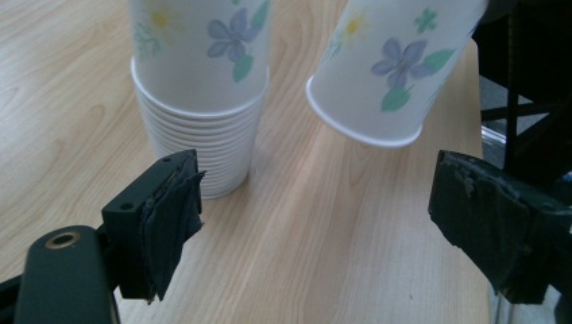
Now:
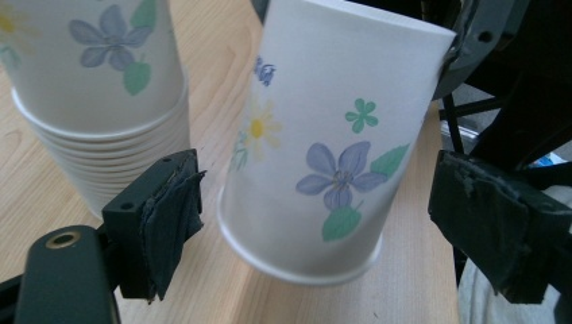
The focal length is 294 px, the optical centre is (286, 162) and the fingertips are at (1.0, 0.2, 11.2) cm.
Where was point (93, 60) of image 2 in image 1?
[217, 51]
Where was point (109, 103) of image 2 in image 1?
[217, 87]
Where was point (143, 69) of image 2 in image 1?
[248, 60]
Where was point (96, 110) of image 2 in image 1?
[206, 92]
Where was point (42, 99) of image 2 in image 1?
[165, 79]
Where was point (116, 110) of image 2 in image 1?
[221, 93]
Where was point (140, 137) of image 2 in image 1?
[230, 119]
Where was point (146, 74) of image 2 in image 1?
[249, 65]
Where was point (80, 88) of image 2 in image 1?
[199, 73]
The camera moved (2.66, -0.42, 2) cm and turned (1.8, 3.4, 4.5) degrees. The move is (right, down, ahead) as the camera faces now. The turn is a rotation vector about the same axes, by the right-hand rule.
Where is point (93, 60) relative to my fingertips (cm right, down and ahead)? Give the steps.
Same point in image 1: (217, 51)
Lens distortion: small
Corrected for the turn = (217, 51) rotated by (-1.8, -3.4, -4.5) degrees = (191, 66)
Shift in x = 191 - 93 = 98 px
Pixels from centre = 191 - 286 = -95 px
Depth = (focal length · move right - pixels from centre · move ahead) / shift = (294 · 2.66 - (-95) · 2) / 98 = (782.04 - (-190)) / 98 = 972.04 / 98 = 9.9 cm
Right of the camera = (x - centre x) · depth / focal length = (93 - 286) · 9.9 / 294 = -6.5 cm
Down from the camera = (y - centre y) · depth / focal length = (60 - 162) · 9.9 / 294 = -3.4 cm
Offset = (right, down, depth) - fingertips = (-6.5, -3.4, 9.9) - (1.0, 0.2, 11.2) = (-7.5, -3.6, -1.3) cm
Between the fingers? no
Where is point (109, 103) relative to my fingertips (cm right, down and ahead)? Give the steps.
Same point in image 1: (217, 87)
Lens distortion: small
Corrected for the turn = (217, 87) rotated by (-1.8, -3.4, -4.5) degrees = (193, 102)
Shift in x = 193 - 109 = 84 px
Pixels from centre = 193 - 286 = -93 px
Depth = (focal length · move right - pixels from centre · move ahead) / shift = (294 · 2.66 - (-93) · 2) / 84 = (782.04 - (-186)) / 84 = 968.04 / 84 = 11.5 cm
Right of the camera = (x - centre x) · depth / focal length = (109 - 286) · 11.5 / 294 = -6.9 cm
Down from the camera = (y - centre y) · depth / focal length = (103 - 162) · 11.5 / 294 = -2.3 cm
Offset = (right, down, depth) - fingertips = (-6.9, -2.3, 11.5) - (1.0, 0.2, 11.2) = (-7.9, -2.5, 0.3) cm
Between the fingers? no
